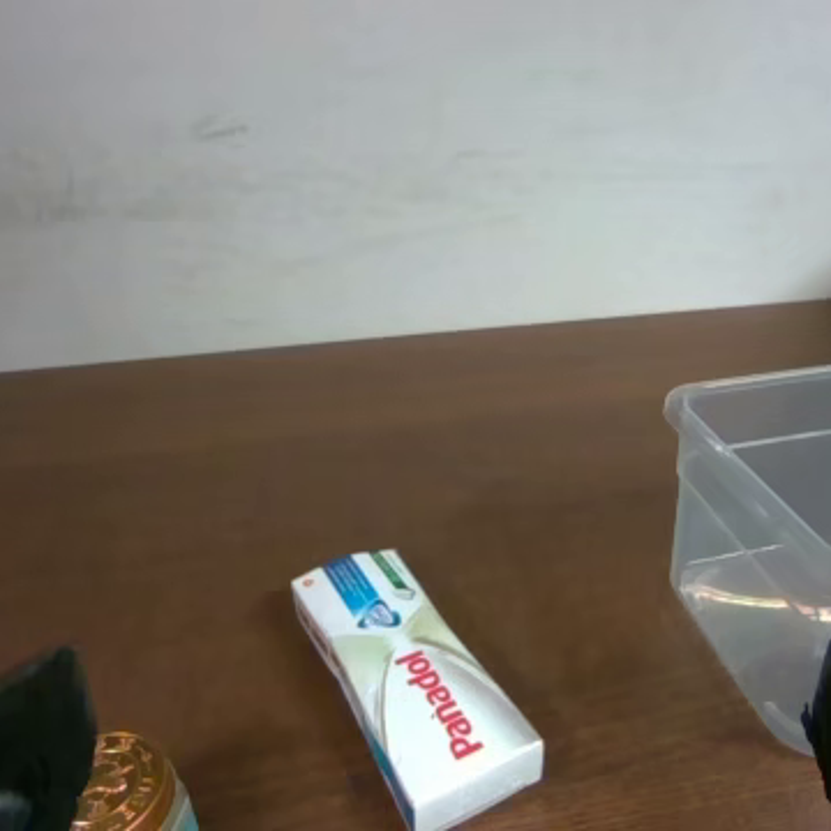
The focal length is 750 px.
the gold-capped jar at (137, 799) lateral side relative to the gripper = left
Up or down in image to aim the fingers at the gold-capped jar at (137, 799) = down
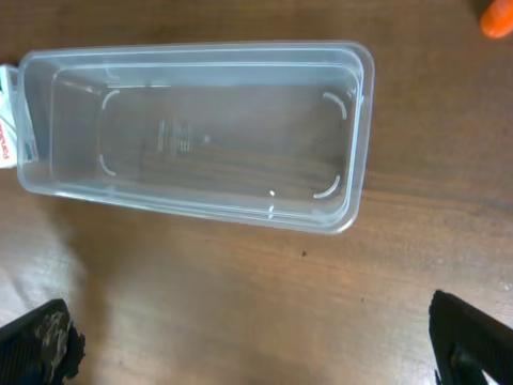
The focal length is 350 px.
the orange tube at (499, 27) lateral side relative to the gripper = right
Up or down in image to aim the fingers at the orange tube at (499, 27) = up
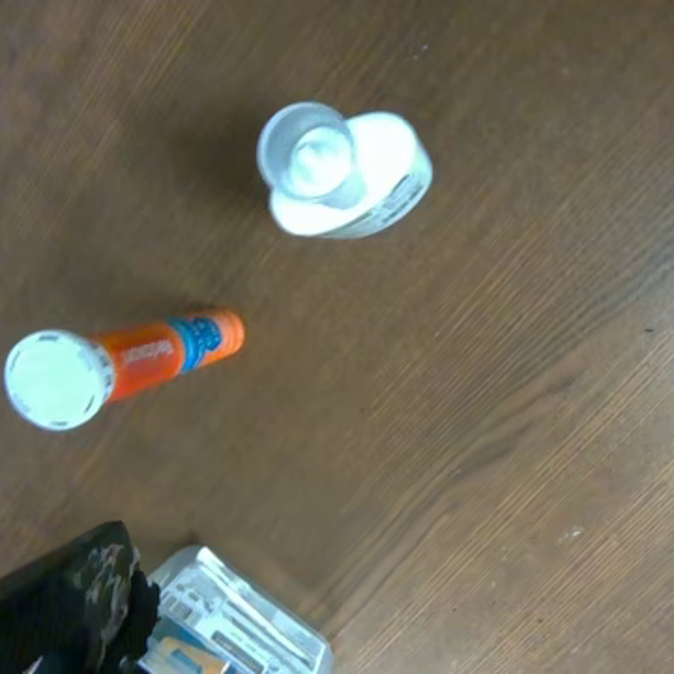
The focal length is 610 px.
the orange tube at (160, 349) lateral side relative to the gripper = left
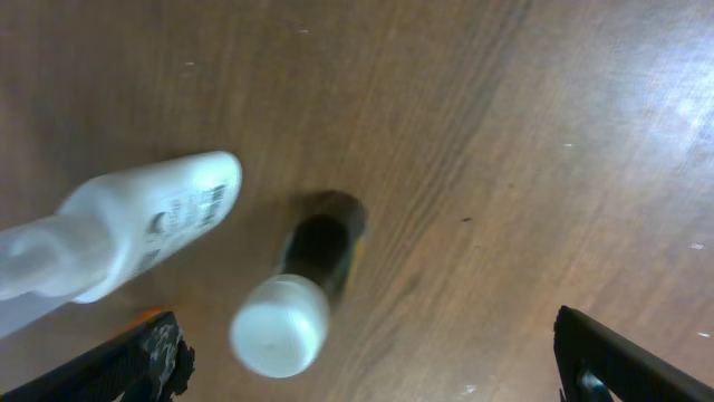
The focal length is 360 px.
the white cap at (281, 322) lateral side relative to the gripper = left
